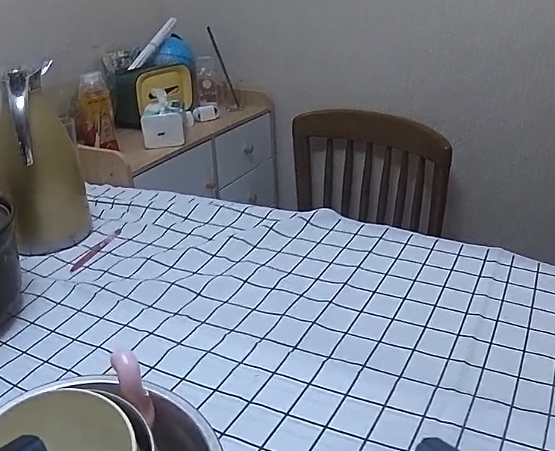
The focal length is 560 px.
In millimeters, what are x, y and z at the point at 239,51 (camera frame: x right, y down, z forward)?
(-98, -486, 1518)

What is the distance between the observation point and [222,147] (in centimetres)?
133.7

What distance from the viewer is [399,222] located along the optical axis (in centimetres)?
143.0

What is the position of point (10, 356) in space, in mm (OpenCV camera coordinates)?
(-297, 140, 567)

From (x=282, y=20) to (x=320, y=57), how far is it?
146mm

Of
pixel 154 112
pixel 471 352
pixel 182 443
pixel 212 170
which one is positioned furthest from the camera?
pixel 212 170

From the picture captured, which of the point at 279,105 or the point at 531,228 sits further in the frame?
the point at 279,105

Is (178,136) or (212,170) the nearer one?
(178,136)

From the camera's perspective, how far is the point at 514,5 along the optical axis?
115.6 cm

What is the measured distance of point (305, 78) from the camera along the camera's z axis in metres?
1.47

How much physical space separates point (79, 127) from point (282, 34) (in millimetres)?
619

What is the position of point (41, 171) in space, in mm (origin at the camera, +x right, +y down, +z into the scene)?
(-338, -86, 764)

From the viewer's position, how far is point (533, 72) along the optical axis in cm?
119.3

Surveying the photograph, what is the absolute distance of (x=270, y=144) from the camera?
1563 millimetres

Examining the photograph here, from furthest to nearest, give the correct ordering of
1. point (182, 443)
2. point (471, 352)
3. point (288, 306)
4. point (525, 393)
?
point (288, 306), point (471, 352), point (525, 393), point (182, 443)

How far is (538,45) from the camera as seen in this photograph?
1.16 metres

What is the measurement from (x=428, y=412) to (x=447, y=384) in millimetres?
49

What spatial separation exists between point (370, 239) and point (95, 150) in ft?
1.86

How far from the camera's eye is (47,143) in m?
0.76

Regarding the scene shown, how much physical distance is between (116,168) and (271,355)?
0.62 meters

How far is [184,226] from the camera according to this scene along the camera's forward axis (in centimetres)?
86.3

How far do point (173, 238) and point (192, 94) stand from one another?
0.72 meters

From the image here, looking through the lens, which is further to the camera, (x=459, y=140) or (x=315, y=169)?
(x=315, y=169)
